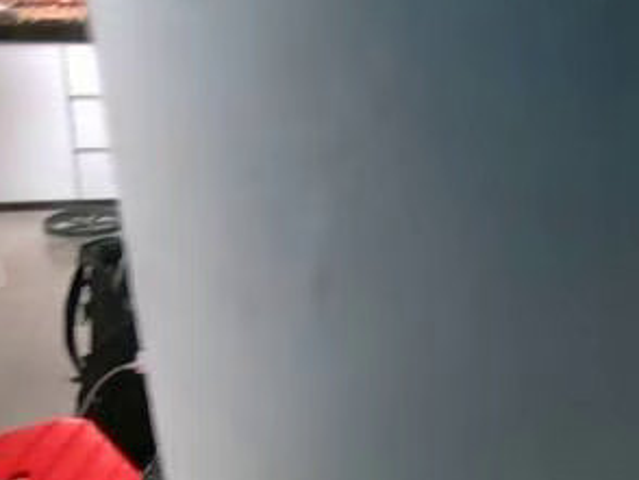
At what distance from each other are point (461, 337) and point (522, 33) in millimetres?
17

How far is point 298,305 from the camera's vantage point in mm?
52

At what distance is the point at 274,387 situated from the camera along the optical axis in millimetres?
55

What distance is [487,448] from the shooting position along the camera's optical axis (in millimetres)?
51

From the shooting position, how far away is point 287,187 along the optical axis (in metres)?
0.051

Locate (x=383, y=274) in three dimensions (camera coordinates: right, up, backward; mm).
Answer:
(4, -2, -50)

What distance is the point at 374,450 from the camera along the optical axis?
0.053m

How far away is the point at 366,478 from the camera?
0.176 feet

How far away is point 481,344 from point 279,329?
12 millimetres

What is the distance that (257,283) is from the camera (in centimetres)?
5.3

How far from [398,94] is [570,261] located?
13mm

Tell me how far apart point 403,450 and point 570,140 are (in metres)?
0.021

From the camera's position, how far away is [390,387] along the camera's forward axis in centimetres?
5.2

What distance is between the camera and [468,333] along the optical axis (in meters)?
0.049

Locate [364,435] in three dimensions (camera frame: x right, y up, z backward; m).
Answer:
(0.003, -0.012, -0.053)

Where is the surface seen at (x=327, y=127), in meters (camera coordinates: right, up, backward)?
(0.001, 0.006, -0.050)
